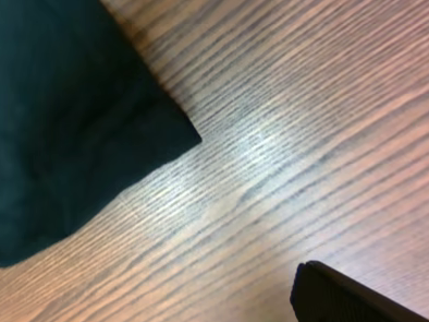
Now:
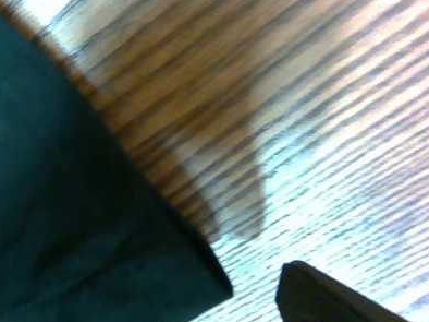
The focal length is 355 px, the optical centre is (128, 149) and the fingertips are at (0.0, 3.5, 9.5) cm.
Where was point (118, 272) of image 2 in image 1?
[132, 125]
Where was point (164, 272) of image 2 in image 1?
[160, 124]
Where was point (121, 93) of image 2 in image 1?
[133, 13]
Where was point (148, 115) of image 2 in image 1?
[149, 28]
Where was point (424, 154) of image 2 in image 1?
[321, 54]
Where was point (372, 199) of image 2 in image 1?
[291, 85]
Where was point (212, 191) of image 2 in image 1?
[190, 80]
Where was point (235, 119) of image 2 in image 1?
[203, 31]
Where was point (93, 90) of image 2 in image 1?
[115, 11]
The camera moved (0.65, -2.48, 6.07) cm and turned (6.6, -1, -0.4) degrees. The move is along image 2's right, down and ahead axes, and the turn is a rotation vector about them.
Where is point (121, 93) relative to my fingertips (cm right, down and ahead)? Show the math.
Match in image 1: (133, 13)
Lens distortion: small
Corrected for the turn = (133, 13) rotated by (-6.6, 1, 0.4) degrees = (140, 58)
Disparity in y = 58 − 93 = -35 px
Pixels from centre = 58 − 149 = -91 px
Depth = (focal length × move down − pixels from centre × move ahead) / disparity = (355 × (-2.48) − (-91) × 6.07) / (-35) = (-880.4 − (-552.37)) / (-35) = -328.03 / (-35) = 9.4 cm
Right of the camera = (x − centre x) × depth / focal length = (121 − 128) × 9.4 / 355 = -0.2 cm
Down from the camera = (y − centre y) × depth / focal length = (93 − 149) × 9.4 / 355 = -1.5 cm
Offset = (right, down, depth) − fingertips = (-0.2, -1.5, 9.4) − (0.0, 3.5, 9.5) = (-0.2, -5.0, -0.1) cm
Between the fingers? no
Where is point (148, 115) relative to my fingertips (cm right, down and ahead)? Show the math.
Match in image 1: (149, 28)
Lens distortion: small
Corrected for the turn = (149, 28) rotated by (-6.6, 1, 0.4) degrees = (155, 72)
Disparity in y = 72 − 115 = -43 px
Pixels from centre = 72 − 149 = -77 px
Depth = (focal length × move down − pixels from centre × move ahead) / disparity = (355 × (-2.48) − (-77) × 6.07) / (-43) = (-880.4 − (-467.39)) / (-43) = -413.01 / (-43) = 9.6 cm
Right of the camera = (x − centre x) × depth / focal length = (148 − 128) × 9.6 / 355 = 0.5 cm
Down from the camera = (y − centre y) × depth / focal length = (115 − 149) × 9.6 / 355 = -0.9 cm
Offset = (right, down, depth) − fingertips = (0.5, -0.9, 9.6) − (0.0, 3.5, 9.5) = (0.5, -4.4, 0.1) cm
Between the fingers? no
